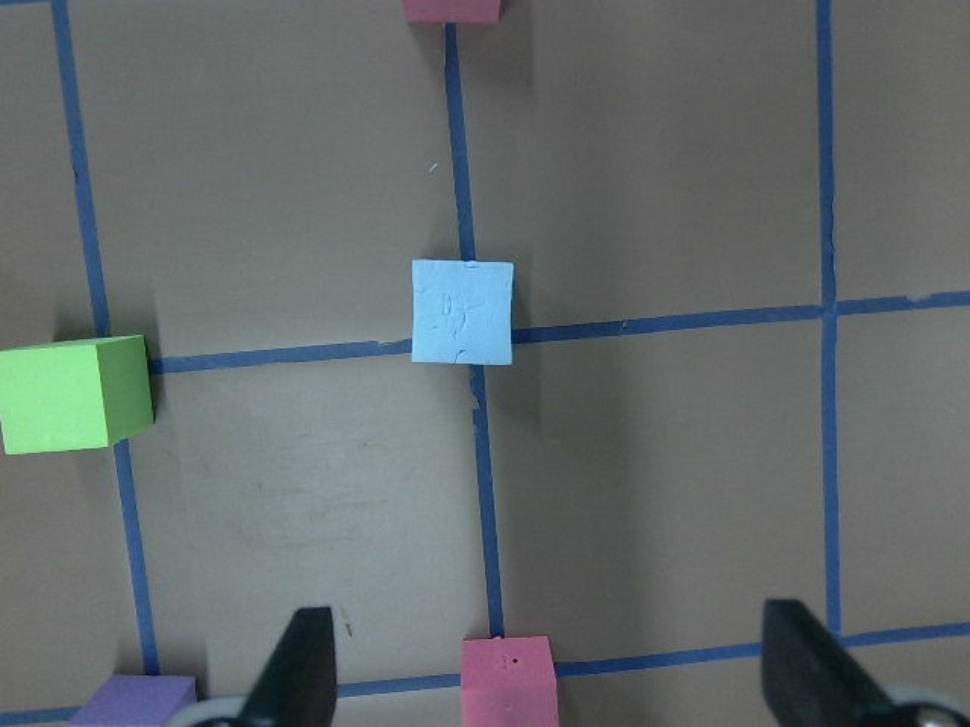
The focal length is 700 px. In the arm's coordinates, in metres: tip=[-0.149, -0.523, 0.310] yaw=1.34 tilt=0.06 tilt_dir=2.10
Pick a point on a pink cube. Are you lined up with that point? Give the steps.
Pink cube: pixel (506, 673)
Where the gripper would land: (491, 417)
Gap right in the image ~ 0.005 m
Gap up in the image ~ -0.162 m
Image right, in the arm's axes = (cos(yaw), sin(yaw)) = (cos(1.34), sin(1.34)) = (0.229, 0.973)
Image up, in the arm's axes = (-sin(yaw), cos(yaw)) = (-0.973, 0.229)
Move = gap right * image right + gap up * image up = 0.005 * (0.229, 0.973) + (-0.162) * (-0.973, 0.229) = (0.159, -0.032) m
New position = tip + move = (-0.149, -0.523) + (0.159, -0.032) = (0.010, -0.555) m
Distance to move = sqrt(0.159**2 + (-0.032)**2) = 0.162 m
Lined up (within 0.02 m)? 0.162 >= 0.02, so no
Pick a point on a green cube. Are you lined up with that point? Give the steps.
Green cube: pixel (71, 394)
Where the gripper would land: (491, 417)
Gap right in the image ~ -0.245 m
Gap up in the image ~ 0.029 m
Image right, in the arm's axes = (cos(yaw), sin(yaw)) = (cos(1.34), sin(1.34)) = (0.229, 0.973)
Image up, in the arm's axes = (-sin(yaw), cos(yaw)) = (-0.973, 0.229)
Move = gap right * image right + gap up * image up = -0.245 * (0.229, 0.973) + 0.029 * (-0.973, 0.229) = (-0.084, -0.232) m
New position = tip + move = (-0.149, -0.523) + (-0.084, -0.232) = (-0.233, -0.755) m
Distance to move = sqrt((-0.084)**2 + (-0.232)**2) = 0.247 m
Lined up (within 0.02 m)? 0.247 >= 0.02, so no
